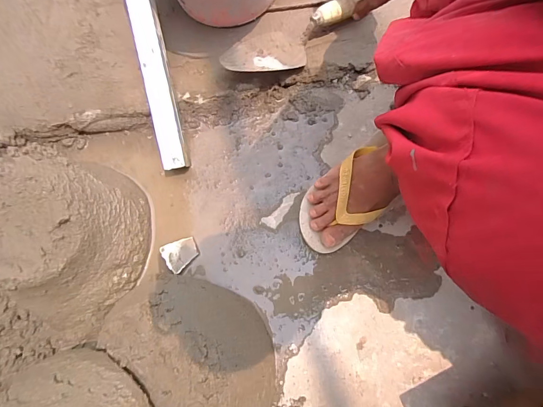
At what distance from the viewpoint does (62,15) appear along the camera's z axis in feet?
1.855

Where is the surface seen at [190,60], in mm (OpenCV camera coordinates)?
(-134, -238, 565)

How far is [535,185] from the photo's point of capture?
126 millimetres

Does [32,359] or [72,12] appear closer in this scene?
[32,359]

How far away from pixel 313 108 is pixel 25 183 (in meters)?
0.432

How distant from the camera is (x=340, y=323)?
1.587ft

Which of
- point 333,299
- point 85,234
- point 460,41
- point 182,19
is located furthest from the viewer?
point 182,19

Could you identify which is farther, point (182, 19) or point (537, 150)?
point (182, 19)

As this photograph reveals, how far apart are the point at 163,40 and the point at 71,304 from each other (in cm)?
41.9

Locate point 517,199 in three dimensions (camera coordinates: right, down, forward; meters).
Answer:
(0.096, -0.002, 0.131)

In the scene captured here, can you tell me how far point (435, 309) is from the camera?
1.594ft

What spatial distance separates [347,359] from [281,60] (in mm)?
472

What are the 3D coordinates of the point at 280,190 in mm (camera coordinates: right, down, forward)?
(15, -21, 543)

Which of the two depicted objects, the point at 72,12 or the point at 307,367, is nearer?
the point at 307,367

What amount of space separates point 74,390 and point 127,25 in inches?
22.46

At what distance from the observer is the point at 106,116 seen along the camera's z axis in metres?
0.583

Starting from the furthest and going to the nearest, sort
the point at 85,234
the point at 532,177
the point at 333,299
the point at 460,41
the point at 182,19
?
the point at 182,19
the point at 333,299
the point at 85,234
the point at 460,41
the point at 532,177

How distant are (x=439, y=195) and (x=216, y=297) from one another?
0.336 m

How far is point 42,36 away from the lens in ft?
1.850

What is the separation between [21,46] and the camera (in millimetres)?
555

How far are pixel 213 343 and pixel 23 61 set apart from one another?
552mm

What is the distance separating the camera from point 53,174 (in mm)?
437

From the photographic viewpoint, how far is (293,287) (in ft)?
1.631
